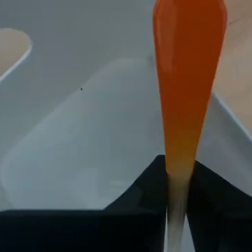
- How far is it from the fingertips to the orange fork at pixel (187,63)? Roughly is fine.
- approximately 55 mm
